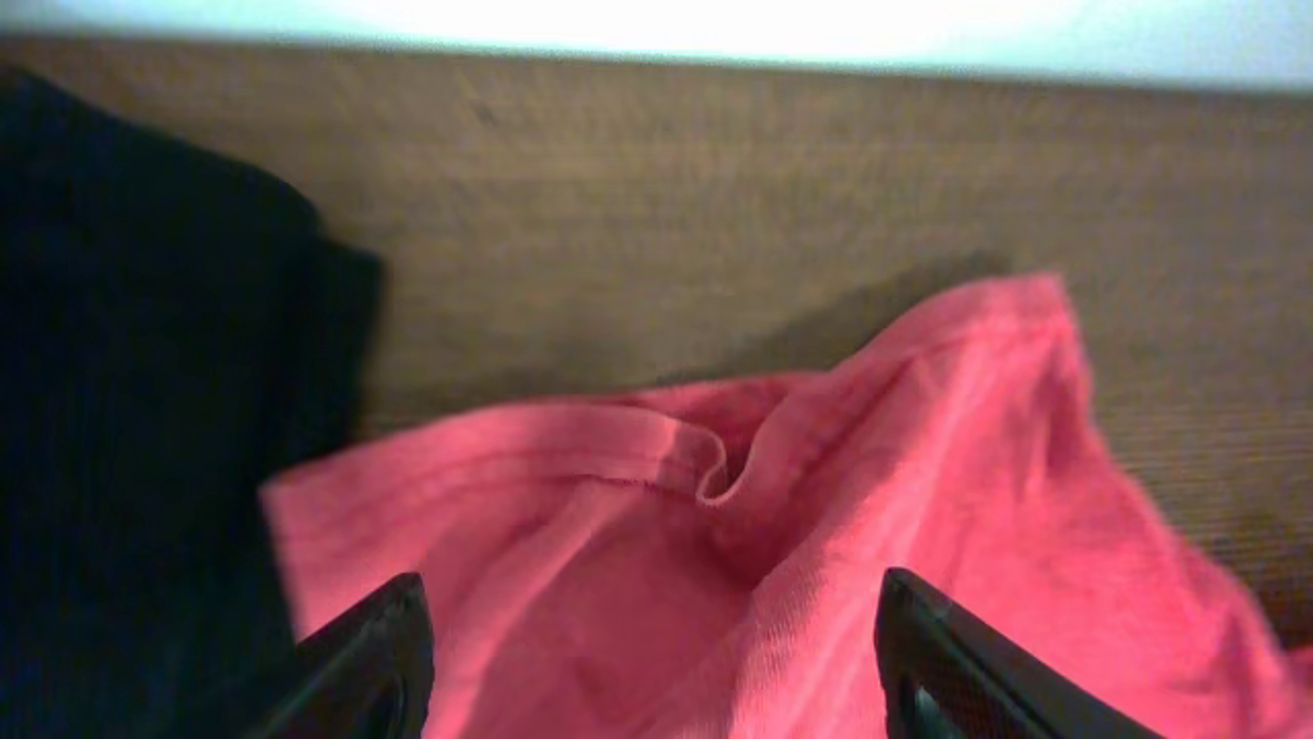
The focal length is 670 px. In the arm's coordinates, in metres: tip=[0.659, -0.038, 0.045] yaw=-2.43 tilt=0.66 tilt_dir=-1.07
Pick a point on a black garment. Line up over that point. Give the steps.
Black garment: pixel (189, 308)
Where the gripper would land: (621, 575)
Offset right in the picture ≈ -0.080 m
Offset up in the picture ≈ 0.048 m
Picture right, in the arm's axes = (cos(yaw), sin(yaw)) = (cos(-2.43), sin(-2.43)) = (-0.757, -0.653)
Picture up, in the arm's axes = (-sin(yaw), cos(yaw)) = (0.653, -0.757)
Move = offset right × picture right + offset up × picture up = -0.080 × (-0.757, -0.653) + 0.048 × (0.653, -0.757) = (0.092, 0.016) m
Goal = tip + move = (0.659, -0.038) + (0.092, 0.016) = (0.751, -0.022) m
Distance to move = √(0.092² + 0.016²) = 0.093 m
Lined up to begin with (within 0.02 m)? 0.093 ≥ 0.02, so no
